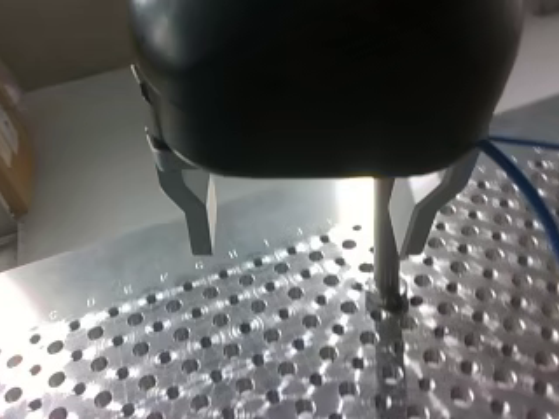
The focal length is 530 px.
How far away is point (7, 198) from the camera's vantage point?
143.5cm

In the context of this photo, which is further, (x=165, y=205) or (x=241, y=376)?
(x=165, y=205)

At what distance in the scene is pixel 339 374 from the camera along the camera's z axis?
0.229 meters

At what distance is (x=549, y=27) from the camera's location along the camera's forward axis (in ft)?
6.765

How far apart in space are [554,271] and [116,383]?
21.5cm

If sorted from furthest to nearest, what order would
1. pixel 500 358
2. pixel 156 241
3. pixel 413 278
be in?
pixel 156 241
pixel 413 278
pixel 500 358

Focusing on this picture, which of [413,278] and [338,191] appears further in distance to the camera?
[338,191]

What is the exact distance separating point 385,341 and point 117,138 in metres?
1.775

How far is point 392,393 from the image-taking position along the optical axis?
0.220 metres

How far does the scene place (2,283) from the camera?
0.302 metres

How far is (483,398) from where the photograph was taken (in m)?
0.213

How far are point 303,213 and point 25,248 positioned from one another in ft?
4.357

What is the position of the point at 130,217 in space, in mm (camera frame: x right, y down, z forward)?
(-427, 22, 1507)

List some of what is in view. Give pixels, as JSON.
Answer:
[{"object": "upright post", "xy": [386, 240]}]

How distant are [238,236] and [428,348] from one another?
0.409ft

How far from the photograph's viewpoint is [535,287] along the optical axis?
253 mm

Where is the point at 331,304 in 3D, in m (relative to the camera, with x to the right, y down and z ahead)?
(0.025, 0.047, 0.260)

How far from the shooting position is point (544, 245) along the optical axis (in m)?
0.273
